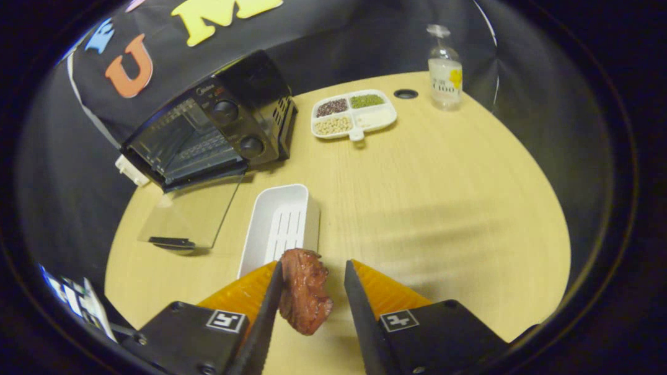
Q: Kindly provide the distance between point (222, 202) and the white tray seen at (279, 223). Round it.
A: roughly 6 in
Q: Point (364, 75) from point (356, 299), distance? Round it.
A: roughly 26 in
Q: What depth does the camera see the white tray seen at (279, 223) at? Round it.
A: roughly 10 in
